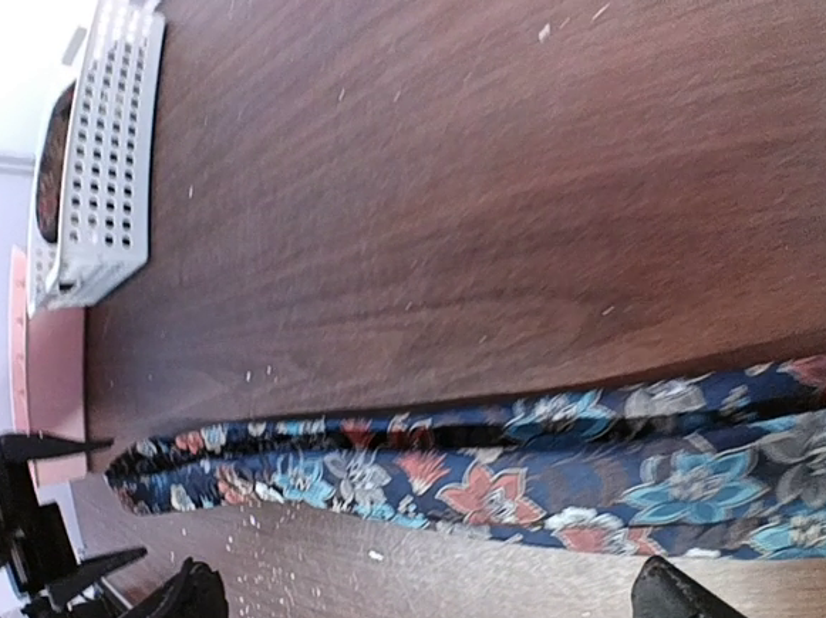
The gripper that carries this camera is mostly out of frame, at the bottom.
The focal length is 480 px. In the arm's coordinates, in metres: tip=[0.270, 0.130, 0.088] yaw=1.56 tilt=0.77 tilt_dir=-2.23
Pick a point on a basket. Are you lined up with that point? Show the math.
Basket: pixel (93, 156)
Where the gripper would land, going straight down: (550, 512)
Offset right in the picture: about -0.340 m
Offset up in the picture: about 0.211 m
Picture right, in the arm's axes = (cos(yaw), sin(yaw)) = (cos(1.56), sin(1.56)) = (0.011, 1.000)
Picture up, in the arm's axes = (-sin(yaw), cos(yaw)) = (-1.000, 0.011)
Move = offset right * picture right + offset up * picture up = -0.340 * (0.011, 1.000) + 0.211 * (-1.000, 0.011) = (-0.215, -0.338) m
Goal = tip + move = (0.270, 0.130) + (-0.215, -0.338) = (0.055, -0.208) m
Distance to move = sqrt((-0.215)^2 + (-0.338)^2) = 0.401 m
Lined up (within 0.02 m)? 0.401 >= 0.02, so no
